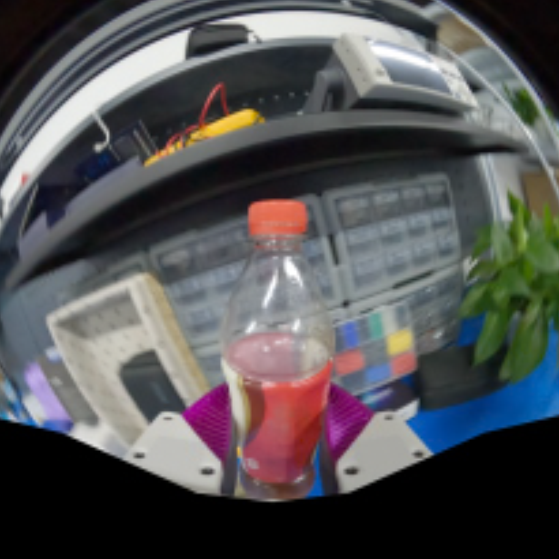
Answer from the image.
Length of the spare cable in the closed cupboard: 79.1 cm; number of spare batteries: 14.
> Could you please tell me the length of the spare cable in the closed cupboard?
The spare cable is 79.1 cm long.
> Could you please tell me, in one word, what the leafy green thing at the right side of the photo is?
Plant
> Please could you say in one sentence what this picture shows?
The picture shows a wide-angle view of a gripper holding a plastic bottle in front of a cluttered workbench with a shelf, storage units and a plant.
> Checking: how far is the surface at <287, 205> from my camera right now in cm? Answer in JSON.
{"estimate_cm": 9.3}
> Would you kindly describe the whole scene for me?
A gripper with purple fingers holds a clear plastic bottle with a red label and an orange-red cap in front of a workbench. Behind it are a pale bin, drawer-like storage units and a leafy green plant over a blue surface. A dark shelf above holds a yellow item with a red cable and a device with a screen.
